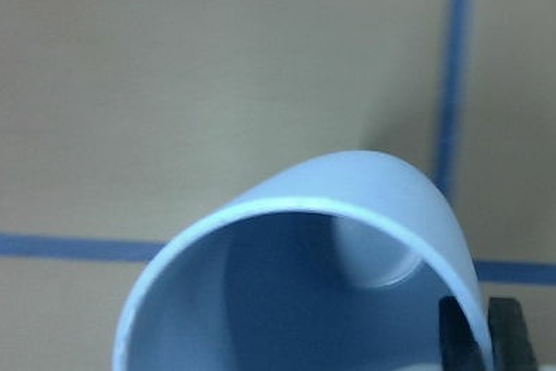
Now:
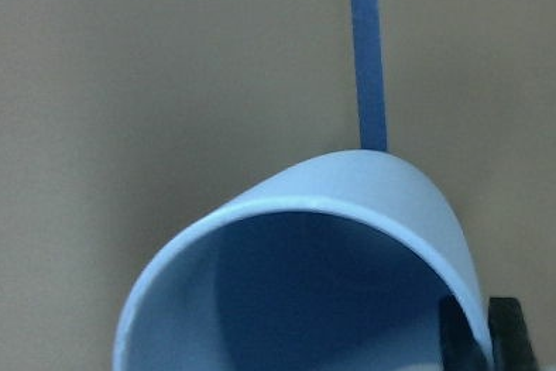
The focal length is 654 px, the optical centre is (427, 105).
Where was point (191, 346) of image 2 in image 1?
moved
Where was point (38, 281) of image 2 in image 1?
out of view
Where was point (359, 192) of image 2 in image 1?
moved
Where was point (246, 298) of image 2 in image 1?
moved
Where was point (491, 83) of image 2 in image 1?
out of view
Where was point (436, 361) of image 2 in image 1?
moved
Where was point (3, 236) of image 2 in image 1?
out of view
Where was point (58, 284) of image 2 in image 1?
out of view
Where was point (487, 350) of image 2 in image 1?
on the gripper
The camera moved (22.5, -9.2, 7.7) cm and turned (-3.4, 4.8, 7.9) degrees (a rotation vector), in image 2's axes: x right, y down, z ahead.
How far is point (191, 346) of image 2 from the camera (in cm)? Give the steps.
Same point in image 1: it moved, so can't triangulate
Depth ≈ 16.8 cm
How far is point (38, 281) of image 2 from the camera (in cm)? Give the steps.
Same point in image 1: out of view, so can't triangulate
Depth ≈ 23.1 cm
